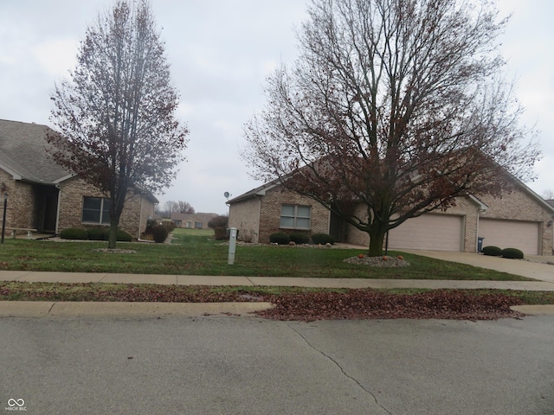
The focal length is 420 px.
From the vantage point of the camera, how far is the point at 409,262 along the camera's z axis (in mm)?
15656

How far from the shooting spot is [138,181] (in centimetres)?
1518

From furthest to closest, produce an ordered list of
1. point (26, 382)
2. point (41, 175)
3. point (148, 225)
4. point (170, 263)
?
1. point (148, 225)
2. point (41, 175)
3. point (170, 263)
4. point (26, 382)

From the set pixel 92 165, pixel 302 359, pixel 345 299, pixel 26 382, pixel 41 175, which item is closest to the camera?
pixel 26 382

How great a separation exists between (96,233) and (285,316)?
50.2 ft

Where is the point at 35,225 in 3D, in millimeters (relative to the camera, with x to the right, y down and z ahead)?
(-12579, 926, 21812)

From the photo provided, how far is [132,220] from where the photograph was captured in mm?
22406

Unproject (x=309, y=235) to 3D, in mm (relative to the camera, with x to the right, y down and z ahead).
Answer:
(1854, 1607, 23875)

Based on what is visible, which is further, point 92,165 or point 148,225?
point 148,225

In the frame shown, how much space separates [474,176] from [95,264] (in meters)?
11.2

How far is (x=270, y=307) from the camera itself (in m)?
7.57

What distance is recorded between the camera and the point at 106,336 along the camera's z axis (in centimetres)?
546

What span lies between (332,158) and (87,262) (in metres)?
7.88

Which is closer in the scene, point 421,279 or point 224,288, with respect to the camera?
point 224,288

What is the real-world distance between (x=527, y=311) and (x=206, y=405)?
7757mm

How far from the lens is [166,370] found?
4.38 metres

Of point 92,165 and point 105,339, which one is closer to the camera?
point 105,339

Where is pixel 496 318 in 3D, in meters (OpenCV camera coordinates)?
(4.11, 2.09, 7.84)

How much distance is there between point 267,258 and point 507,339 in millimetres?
9107

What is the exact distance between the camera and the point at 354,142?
44.9 ft

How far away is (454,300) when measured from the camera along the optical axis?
877 cm

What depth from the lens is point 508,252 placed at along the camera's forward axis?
2141 cm

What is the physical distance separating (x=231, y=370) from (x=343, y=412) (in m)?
1.37
